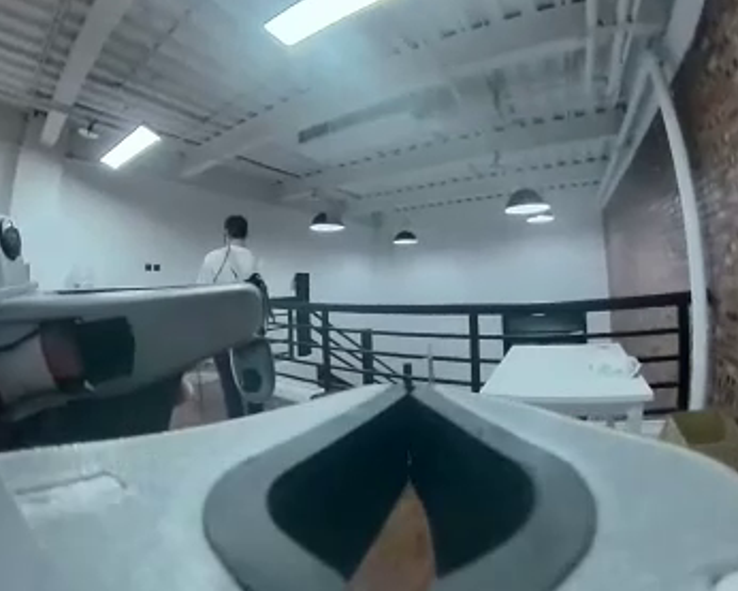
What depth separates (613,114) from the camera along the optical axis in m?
2.696

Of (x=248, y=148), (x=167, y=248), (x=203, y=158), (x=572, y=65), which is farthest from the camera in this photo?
(x=167, y=248)

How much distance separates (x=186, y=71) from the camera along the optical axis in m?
2.291

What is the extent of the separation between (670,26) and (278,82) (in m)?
3.162

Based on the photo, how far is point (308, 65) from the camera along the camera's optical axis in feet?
7.542

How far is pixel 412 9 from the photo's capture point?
164.1 cm

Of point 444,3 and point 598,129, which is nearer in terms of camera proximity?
point 444,3

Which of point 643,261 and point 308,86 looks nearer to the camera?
point 308,86

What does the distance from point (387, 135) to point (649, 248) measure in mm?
3055

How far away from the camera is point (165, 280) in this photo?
4.321m

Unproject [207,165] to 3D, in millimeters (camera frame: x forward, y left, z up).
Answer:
(3786, 2128, 1585)

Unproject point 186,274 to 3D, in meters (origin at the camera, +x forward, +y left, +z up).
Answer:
(4.537, 2.676, 0.228)

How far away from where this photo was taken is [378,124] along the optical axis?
2833 millimetres

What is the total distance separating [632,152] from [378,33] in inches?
119.56

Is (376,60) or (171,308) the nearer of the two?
(171,308)

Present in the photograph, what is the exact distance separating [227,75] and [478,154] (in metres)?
3.016

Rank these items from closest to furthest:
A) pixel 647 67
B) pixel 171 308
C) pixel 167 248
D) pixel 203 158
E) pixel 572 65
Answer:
pixel 171 308 → pixel 647 67 → pixel 572 65 → pixel 203 158 → pixel 167 248

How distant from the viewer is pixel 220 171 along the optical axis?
15.477 feet

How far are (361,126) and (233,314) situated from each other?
3.197 meters

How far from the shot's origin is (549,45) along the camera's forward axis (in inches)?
60.02

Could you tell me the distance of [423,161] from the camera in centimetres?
406.0

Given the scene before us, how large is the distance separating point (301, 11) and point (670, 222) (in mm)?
3005

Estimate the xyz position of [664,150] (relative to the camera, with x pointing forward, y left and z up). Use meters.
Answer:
(1.750, -2.333, 1.042)
